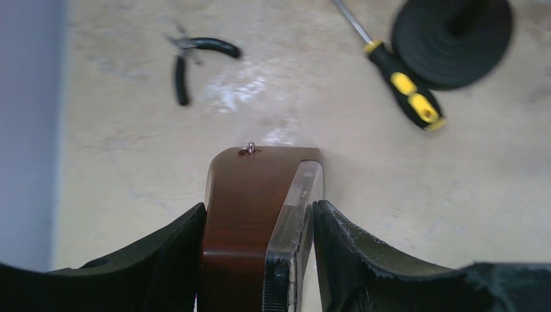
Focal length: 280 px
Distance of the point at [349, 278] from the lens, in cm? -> Roughly 7.7 centimetres from the viewpoint.
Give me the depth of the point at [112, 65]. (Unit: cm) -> About 34.6 centimetres.
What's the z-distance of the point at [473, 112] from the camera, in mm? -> 273 millimetres, roughly.
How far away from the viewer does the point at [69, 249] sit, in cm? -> It's 36.3 centimetres away.
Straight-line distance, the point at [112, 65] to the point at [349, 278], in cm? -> That's roughly 38.3 centimetres.
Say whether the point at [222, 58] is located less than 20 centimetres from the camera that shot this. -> no
